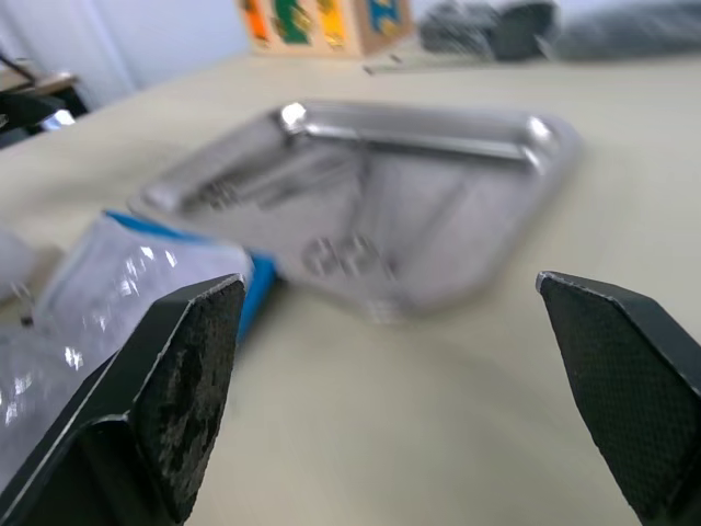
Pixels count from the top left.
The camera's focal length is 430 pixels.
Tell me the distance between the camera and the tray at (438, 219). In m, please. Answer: About 0.265 m
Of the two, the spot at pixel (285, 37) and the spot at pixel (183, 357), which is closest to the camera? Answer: The spot at pixel (183, 357)
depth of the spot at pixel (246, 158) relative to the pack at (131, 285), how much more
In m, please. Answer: About 0.156 m
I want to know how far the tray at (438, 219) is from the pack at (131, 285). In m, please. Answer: About 0.186 m
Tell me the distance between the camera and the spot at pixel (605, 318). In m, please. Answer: About 0.075 m
